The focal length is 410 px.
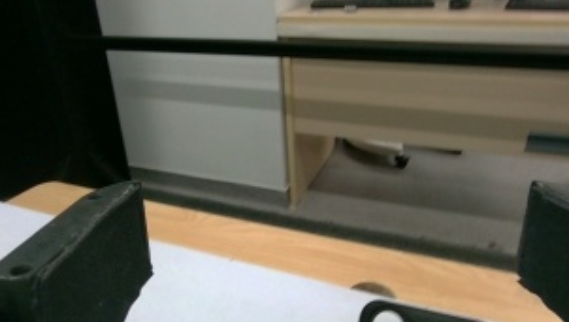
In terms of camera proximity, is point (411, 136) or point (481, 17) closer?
point (481, 17)

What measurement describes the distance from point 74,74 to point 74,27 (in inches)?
6.53

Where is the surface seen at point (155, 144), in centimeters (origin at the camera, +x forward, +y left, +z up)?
(182.9, 57.0, 7.4)

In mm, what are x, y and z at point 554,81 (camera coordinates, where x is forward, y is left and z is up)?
(1146, -771, 226)

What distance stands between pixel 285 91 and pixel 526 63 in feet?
2.65

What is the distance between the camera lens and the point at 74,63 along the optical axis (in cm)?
145.9

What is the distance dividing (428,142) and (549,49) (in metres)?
0.54

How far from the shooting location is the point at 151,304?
1.258ft

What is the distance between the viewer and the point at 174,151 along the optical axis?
5.918ft

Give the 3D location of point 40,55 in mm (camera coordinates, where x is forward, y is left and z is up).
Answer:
(1397, 819, 354)

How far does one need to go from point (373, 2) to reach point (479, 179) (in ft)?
3.05

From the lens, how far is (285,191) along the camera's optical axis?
1.67 m

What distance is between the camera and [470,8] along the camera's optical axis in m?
1.34

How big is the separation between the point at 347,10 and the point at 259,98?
0.44 metres

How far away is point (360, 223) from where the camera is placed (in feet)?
5.15

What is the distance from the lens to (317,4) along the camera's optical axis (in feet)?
4.95

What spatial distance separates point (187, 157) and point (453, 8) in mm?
1179

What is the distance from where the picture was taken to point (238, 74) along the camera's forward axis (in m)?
1.52

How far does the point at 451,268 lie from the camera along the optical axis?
430 mm

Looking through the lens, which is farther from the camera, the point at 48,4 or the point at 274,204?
the point at 274,204

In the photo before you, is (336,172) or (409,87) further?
(336,172)

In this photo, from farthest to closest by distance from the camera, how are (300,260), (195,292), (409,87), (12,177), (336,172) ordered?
(336,172), (12,177), (409,87), (300,260), (195,292)

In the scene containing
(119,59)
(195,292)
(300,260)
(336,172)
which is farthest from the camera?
(336,172)
